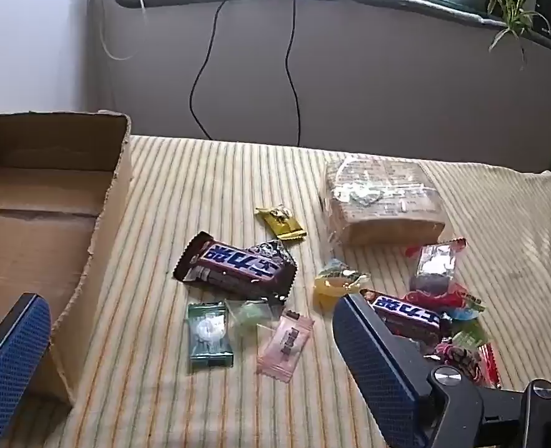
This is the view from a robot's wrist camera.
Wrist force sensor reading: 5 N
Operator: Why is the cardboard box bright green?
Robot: It isn't green; it's brown.
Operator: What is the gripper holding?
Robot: Nothing visible
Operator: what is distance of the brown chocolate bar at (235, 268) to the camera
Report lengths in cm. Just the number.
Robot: 25.7
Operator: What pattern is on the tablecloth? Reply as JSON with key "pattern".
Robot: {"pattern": "stripes"}
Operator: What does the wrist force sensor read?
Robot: 5 N
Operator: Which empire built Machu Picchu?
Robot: The Inca Empire
